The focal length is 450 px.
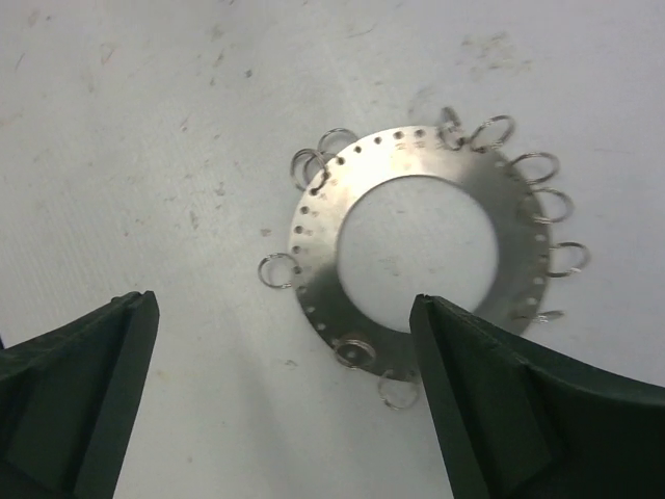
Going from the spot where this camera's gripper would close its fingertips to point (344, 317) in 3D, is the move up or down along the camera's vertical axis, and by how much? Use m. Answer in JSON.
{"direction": "down", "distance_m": 0.021}

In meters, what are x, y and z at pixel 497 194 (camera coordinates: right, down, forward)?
(0.088, -0.029, 0.251)

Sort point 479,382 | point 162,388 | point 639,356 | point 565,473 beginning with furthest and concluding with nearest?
point 162,388, point 639,356, point 479,382, point 565,473

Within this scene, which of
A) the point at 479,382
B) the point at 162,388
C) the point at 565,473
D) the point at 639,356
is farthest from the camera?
the point at 162,388

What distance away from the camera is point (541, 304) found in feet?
0.82

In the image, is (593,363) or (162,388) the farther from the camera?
(162,388)

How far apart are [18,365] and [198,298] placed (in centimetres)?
18.8

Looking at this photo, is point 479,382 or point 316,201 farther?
point 316,201

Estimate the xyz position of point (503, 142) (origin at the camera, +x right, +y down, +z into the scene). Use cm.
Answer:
(9.1, -5.7, 25.1)

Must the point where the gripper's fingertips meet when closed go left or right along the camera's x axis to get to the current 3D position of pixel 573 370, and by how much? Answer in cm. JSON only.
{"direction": "right", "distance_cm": 6.1}

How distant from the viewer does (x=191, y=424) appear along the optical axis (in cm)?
26.7

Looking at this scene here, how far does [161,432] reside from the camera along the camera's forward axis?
0.27 metres

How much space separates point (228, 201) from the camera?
0.866ft

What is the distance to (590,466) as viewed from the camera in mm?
66

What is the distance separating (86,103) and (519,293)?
0.28 meters

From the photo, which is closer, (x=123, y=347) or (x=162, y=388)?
(x=123, y=347)

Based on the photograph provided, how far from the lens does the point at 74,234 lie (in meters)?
0.27

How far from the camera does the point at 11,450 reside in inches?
2.67

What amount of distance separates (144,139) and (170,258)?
75mm

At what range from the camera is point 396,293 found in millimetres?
256

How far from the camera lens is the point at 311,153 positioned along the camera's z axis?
0.851ft

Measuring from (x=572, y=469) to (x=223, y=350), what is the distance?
8.69 inches

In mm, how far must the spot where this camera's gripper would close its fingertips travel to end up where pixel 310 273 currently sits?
111

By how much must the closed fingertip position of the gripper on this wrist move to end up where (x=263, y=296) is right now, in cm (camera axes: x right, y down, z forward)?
(-2.4, 1.0, 11.4)

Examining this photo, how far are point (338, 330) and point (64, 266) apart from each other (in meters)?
0.18

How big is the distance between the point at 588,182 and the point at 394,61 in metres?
0.12

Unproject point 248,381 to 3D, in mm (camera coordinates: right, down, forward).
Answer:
(-50, 78, 263)
